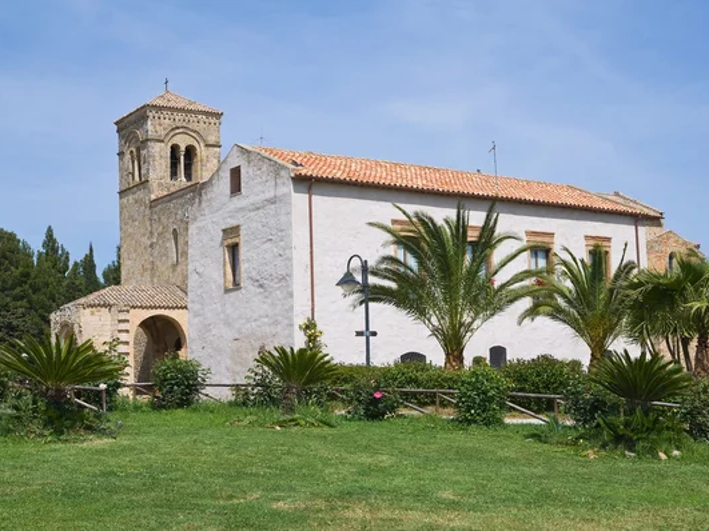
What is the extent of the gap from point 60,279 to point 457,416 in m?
49.0

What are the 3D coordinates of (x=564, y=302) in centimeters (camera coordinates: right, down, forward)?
(572, 100, 2601)

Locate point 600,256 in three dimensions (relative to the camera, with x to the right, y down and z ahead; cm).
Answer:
(622, -22, 2413)

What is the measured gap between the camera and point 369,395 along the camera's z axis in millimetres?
19076

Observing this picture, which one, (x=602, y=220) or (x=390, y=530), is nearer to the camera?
(x=390, y=530)

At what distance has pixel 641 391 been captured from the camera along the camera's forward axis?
1429 centimetres

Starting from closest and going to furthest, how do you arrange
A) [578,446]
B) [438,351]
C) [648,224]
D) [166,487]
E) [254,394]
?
1. [166,487]
2. [578,446]
3. [254,394]
4. [438,351]
5. [648,224]

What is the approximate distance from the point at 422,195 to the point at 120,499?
20.8 meters

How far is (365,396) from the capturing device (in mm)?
19124

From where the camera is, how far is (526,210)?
31.7m

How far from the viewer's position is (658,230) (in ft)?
123

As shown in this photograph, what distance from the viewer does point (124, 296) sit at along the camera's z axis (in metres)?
36.9

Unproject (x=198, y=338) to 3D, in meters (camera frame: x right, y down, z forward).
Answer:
(-5.22, 2.43, 31.99)

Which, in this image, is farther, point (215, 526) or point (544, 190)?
point (544, 190)

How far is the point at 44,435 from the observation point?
49.1 feet

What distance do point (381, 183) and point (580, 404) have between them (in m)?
13.8

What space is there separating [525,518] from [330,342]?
1858 cm

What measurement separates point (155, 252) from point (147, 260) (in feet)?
3.52

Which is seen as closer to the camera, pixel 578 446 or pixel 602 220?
pixel 578 446

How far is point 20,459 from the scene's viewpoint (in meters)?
12.6

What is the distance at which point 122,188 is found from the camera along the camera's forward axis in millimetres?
48111

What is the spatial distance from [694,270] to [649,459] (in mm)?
5980

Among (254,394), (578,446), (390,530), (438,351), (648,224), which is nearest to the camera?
(390,530)
